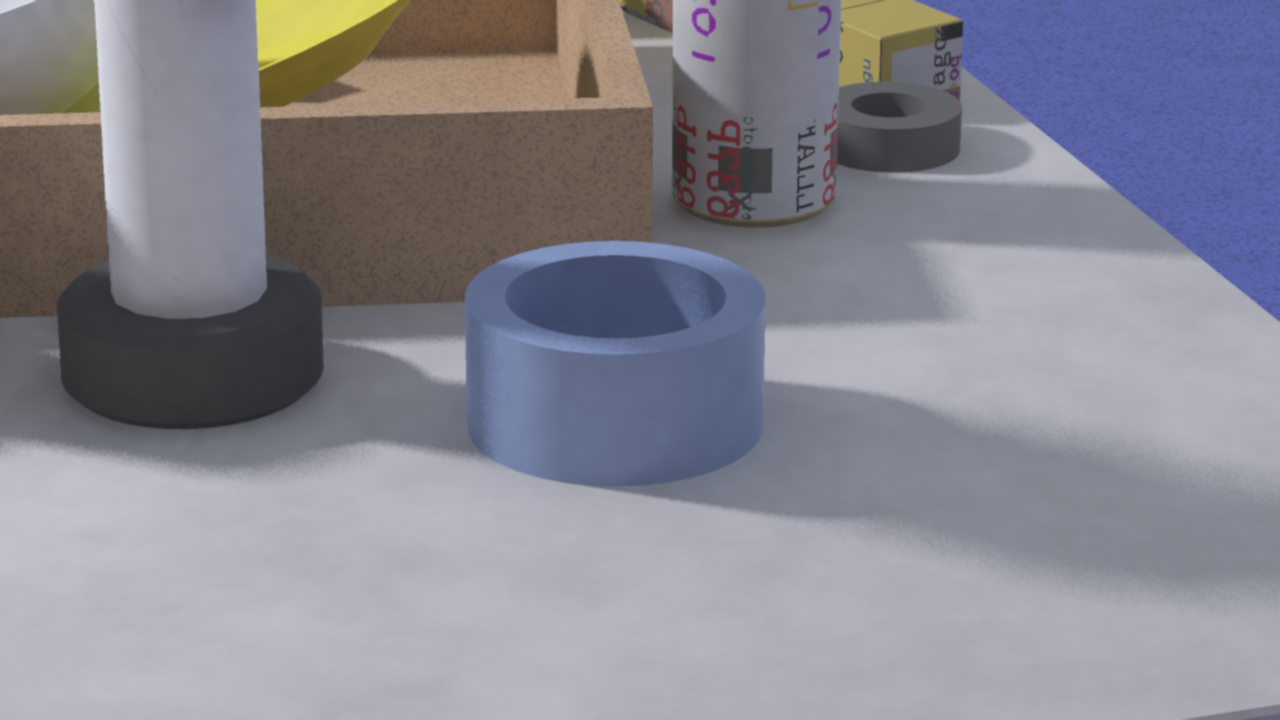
Query: How far off is the point at (758, 308) from whoever took this picture? Answer in m.
Result: about 1.25 m
Query: Is the point at (588, 514) less than 3 m out from the lens? True or false?
Result: true
Query: Between the point at (1191, 574) and the point at (936, 301), what's closest to the camera?
Result: the point at (1191, 574)
Query: Checking: how far is the point at (623, 681) from my camera right now? Answer in m.
Result: about 1.10 m
Query: How far is the point at (120, 530) from where the picture was taken? Answer in m.
Result: about 1.20 m
Query: Depth reading at the point at (662, 184)? Answer in m.
Result: about 1.50 m
Query: Say how far the point at (588, 514) is from the point at (120, 530). Answer in m.
Result: about 0.15 m
